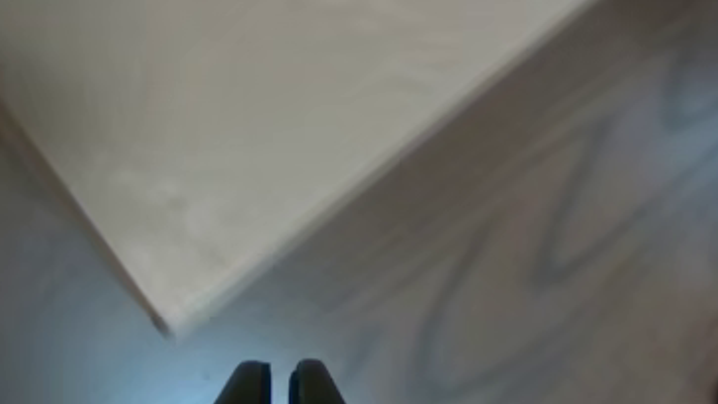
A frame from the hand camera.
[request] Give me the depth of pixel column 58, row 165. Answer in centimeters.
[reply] 15.7 cm
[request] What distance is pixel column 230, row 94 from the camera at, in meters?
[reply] 0.179 m
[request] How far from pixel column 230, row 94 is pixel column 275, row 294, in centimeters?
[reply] 13.9 cm
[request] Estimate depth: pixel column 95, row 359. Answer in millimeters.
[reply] 259 mm
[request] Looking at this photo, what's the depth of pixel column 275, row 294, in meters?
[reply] 0.297 m
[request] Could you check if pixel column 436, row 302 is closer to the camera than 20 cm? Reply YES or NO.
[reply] NO
